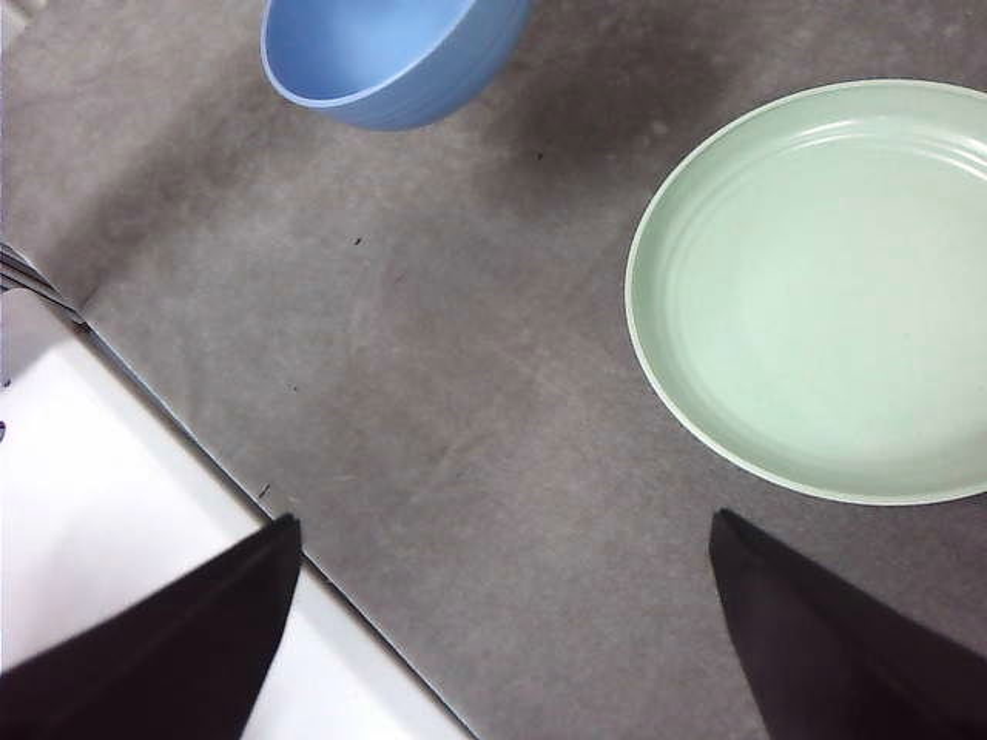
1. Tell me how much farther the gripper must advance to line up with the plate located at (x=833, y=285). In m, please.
0.21 m.
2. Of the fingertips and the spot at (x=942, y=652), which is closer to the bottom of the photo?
The spot at (x=942, y=652).
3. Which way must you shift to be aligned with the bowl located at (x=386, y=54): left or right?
Left.
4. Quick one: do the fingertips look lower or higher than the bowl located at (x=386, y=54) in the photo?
Lower.
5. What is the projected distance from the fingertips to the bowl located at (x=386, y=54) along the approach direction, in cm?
29 cm.
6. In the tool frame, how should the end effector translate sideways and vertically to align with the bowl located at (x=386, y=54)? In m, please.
0.06 m to the left / 0.09 m up.
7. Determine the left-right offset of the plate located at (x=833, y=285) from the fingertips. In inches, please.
6 in to the right.
